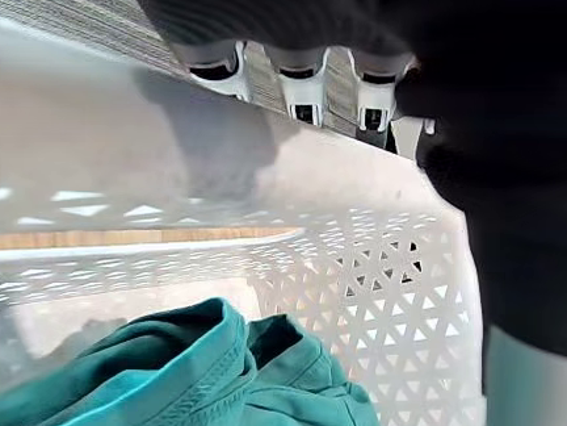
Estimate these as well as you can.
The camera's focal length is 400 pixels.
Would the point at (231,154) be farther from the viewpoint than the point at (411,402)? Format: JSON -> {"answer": false}
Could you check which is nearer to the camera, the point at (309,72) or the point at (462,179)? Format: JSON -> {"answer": "point at (462,179)"}
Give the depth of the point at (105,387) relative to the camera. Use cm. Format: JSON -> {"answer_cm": 14.2}
